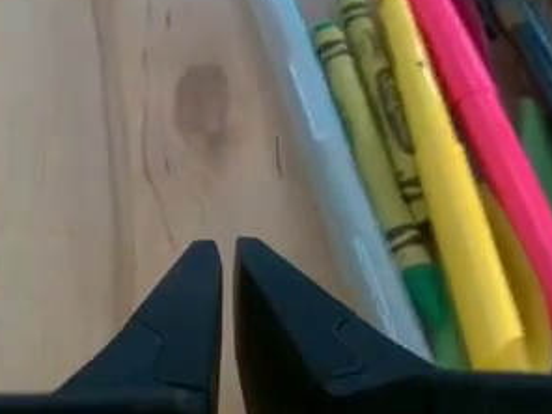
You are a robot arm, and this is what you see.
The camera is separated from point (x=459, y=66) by 0.173 meters.
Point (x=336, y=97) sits 0.179 meters from the camera.
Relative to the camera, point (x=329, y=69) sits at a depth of 0.182 meters.
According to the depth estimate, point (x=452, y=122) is 0.166 meters from the camera.
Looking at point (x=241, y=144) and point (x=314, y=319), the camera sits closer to point (x=314, y=319).
